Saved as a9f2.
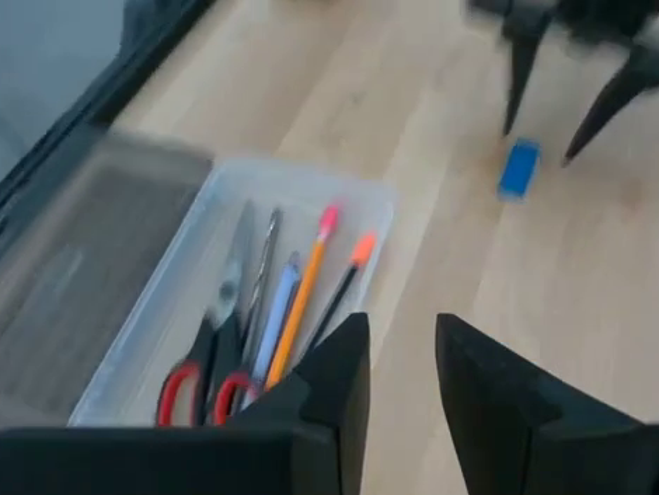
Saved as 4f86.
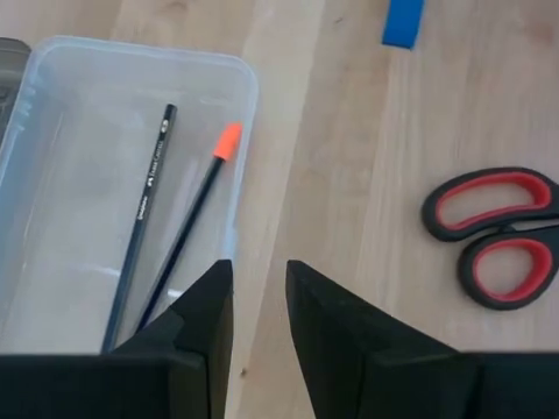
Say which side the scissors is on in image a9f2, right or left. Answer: Left.
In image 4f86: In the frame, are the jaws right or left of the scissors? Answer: Left.
